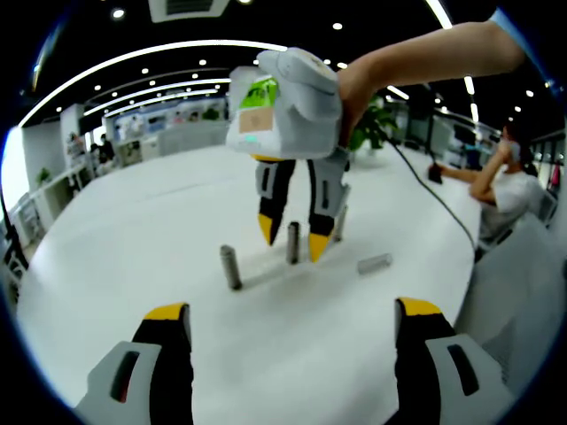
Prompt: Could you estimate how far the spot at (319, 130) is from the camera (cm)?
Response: The spot at (319, 130) sits about 10.8 cm away.

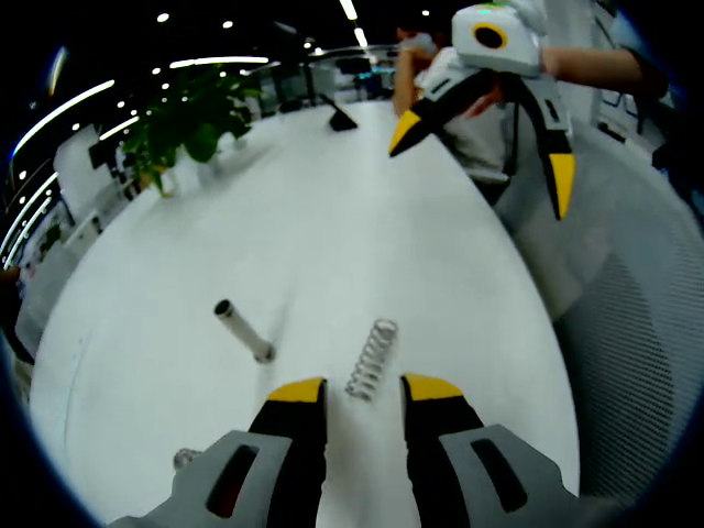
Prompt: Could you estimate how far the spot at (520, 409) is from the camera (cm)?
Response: The spot at (520, 409) sits about 9.9 cm away.

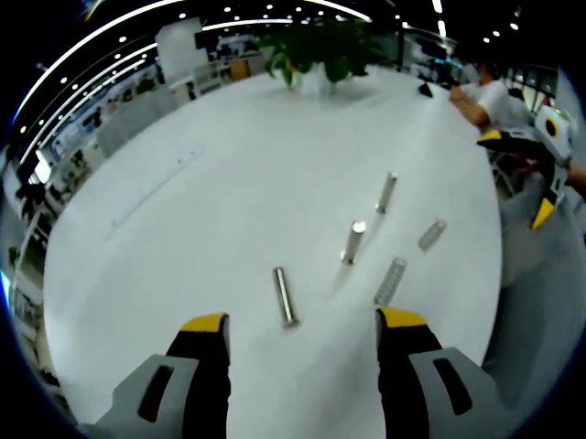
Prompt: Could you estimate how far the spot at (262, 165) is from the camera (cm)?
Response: The spot at (262, 165) sits about 30.5 cm away.

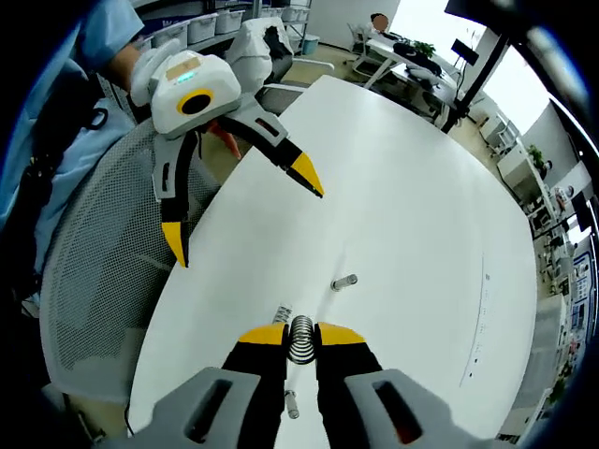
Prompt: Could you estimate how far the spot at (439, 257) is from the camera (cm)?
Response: The spot at (439, 257) sits about 30.3 cm away.

